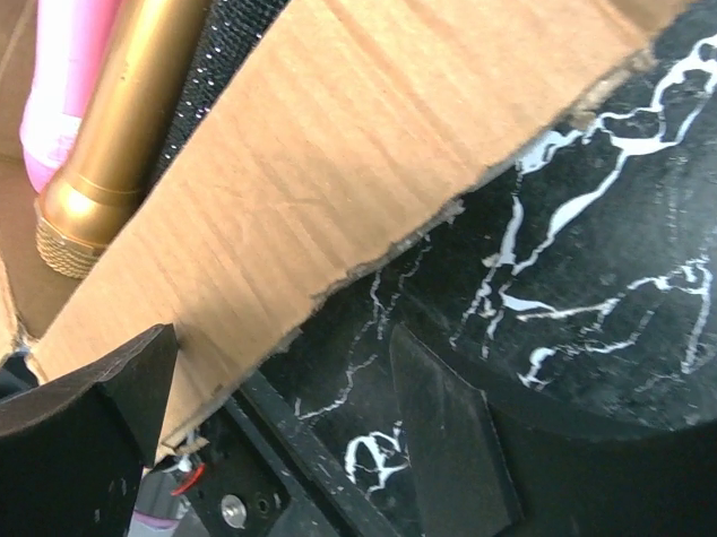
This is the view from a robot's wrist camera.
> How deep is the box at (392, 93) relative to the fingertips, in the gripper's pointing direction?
0.6 inches.
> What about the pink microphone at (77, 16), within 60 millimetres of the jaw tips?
No.
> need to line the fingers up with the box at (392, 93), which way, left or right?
Right.
